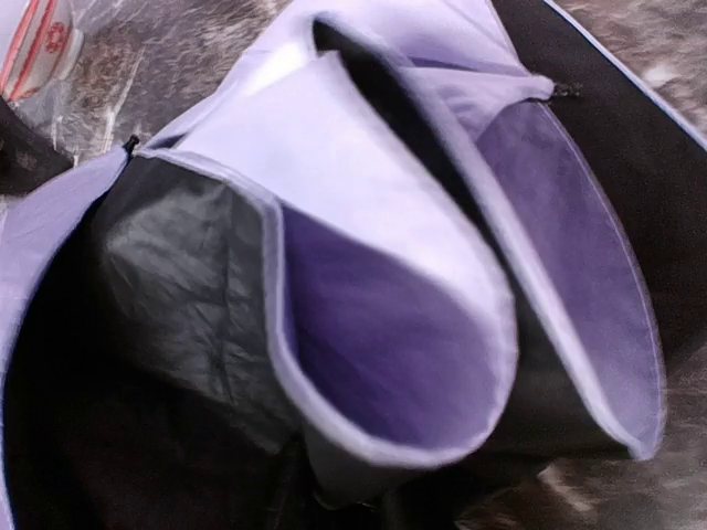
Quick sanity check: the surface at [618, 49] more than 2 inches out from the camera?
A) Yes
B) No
A
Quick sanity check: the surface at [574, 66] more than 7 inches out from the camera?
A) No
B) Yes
A
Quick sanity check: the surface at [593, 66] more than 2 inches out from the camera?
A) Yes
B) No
A
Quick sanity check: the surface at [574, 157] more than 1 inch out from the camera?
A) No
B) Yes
B
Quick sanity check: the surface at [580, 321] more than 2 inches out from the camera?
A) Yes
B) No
A
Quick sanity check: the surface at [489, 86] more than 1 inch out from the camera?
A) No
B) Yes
B
